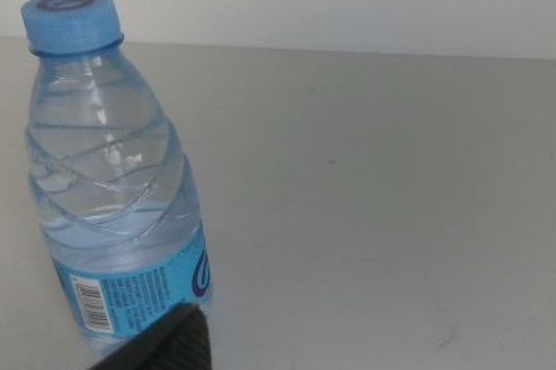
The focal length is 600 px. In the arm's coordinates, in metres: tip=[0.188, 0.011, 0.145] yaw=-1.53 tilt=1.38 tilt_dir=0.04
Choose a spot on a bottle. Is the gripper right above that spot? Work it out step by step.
Bottle: at (115, 196)
Where the gripper would land: below the image
Error right in the image ≈ -0.100 m
Error up in the image ≈ 0.107 m
Image right, in the arm's axes = (cos(yaw), sin(yaw)) = (cos(-1.53), sin(-1.53)) = (0.041, -0.999)
Image up, in the arm's axes = (-sin(yaw), cos(yaw)) = (0.999, 0.041)
Move = error right * image right + error up * image up = -0.100 * (0.041, -0.999) + 0.107 * (0.999, 0.041) = (0.103, 0.104) m
Target = tip + move = (0.188, 0.011) + (0.103, 0.104) = (0.291, 0.115) m
Length of the move = sqrt(0.103^2 + 0.104^2) = 0.146 m
Lined up (within 0.02 m)? 0.146 >= 0.02, so no
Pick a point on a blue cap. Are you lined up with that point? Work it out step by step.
Blue cap: at (71, 19)
Where the gripper would land: below the image
Error right in the image ≈ -0.107 m
Error up in the image ≈ 0.117 m
Image right, in the arm's axes = (cos(yaw), sin(yaw)) = (cos(-1.53), sin(-1.53)) = (0.041, -0.999)
Image up, in the arm's axes = (-sin(yaw), cos(yaw)) = (0.999, 0.041)
Move = error right * image right + error up * image up = -0.107 * (0.041, -0.999) + 0.117 * (0.999, 0.041) = (0.112, 0.112) m
Target = tip + move = (0.188, 0.011) + (0.112, 0.112) = (0.300, 0.123) m
Length of the move = sqrt(0.112^2 + 0.112^2) = 0.158 m
Lined up (within 0.02 m)? 0.158 >= 0.02, so no
